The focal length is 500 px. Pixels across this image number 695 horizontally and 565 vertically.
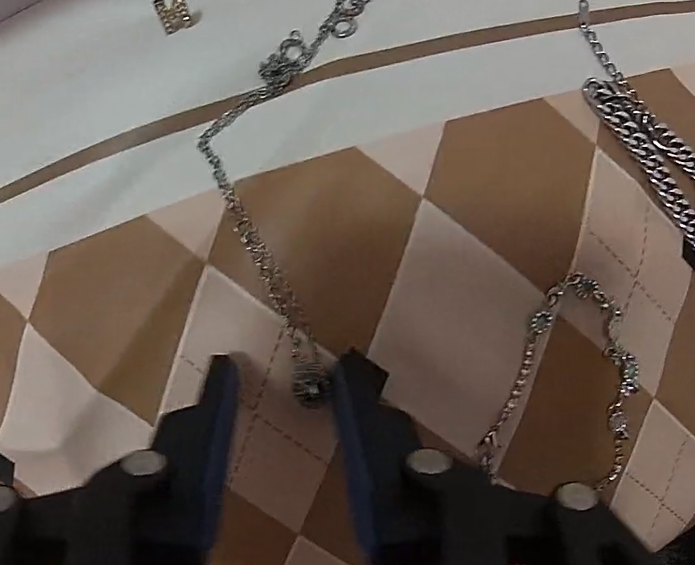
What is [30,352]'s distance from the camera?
0.124 m

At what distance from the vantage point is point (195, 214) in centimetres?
12.7

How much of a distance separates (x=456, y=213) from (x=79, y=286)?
4.24 inches

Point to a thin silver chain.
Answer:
(255,241)

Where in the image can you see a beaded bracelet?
(627, 372)

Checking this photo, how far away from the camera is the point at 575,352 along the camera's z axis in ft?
0.445

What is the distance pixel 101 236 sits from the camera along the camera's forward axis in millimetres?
125

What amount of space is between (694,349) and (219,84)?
6.94 inches

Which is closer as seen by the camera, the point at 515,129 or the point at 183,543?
the point at 183,543

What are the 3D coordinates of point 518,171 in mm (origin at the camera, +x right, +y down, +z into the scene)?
(49, -31, 132)

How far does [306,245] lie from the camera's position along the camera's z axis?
0.129m

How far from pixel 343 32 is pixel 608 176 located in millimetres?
91

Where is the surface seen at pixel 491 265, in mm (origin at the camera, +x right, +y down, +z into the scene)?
(40, -4, 133)

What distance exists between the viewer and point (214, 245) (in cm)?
12.7

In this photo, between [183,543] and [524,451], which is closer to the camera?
[183,543]

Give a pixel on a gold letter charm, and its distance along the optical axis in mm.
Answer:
(176, 13), 119 mm

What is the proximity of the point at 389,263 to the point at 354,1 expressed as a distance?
3.03 inches

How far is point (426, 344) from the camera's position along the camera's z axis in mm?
132

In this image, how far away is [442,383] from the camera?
0.437ft
